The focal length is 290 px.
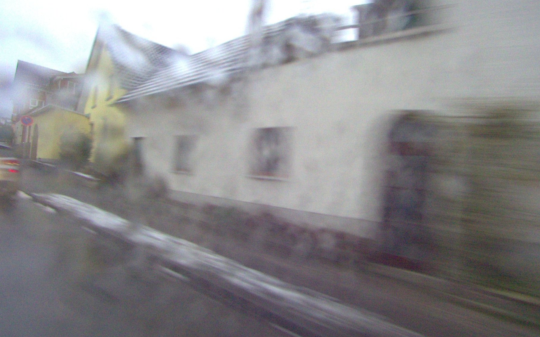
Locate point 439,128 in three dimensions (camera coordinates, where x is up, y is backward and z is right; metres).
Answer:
(0.62, -4.67, 2.70)

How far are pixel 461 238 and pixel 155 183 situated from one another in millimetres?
8206

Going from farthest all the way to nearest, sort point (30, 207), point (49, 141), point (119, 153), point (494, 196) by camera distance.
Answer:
point (49, 141) > point (119, 153) > point (30, 207) > point (494, 196)

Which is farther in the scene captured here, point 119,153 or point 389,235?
point 119,153

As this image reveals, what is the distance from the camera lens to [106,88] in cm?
1742

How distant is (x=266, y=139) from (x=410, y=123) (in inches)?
122

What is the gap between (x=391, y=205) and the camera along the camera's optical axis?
5.00 m

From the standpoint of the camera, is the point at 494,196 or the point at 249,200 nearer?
the point at 494,196

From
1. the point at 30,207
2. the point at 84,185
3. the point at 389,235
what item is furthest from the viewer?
the point at 84,185

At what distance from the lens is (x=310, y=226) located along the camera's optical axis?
5.66 metres

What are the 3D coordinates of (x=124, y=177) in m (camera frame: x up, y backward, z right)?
(-0.32, -10.84, -5.39)

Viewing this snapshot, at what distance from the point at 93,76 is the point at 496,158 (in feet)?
74.9

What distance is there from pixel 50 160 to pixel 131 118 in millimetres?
11493

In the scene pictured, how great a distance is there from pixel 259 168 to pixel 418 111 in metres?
3.49

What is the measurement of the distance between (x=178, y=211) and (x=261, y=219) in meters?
2.92

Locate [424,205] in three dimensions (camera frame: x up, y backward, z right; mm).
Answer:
(-579, -4749, 2531)

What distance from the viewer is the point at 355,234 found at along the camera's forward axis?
5.14 m

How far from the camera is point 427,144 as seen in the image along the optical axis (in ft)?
15.6

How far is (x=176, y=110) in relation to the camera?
924cm

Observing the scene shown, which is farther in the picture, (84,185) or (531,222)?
(84,185)

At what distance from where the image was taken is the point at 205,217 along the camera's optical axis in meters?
7.39

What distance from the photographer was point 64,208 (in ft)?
23.9

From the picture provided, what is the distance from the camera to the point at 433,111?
15.3ft
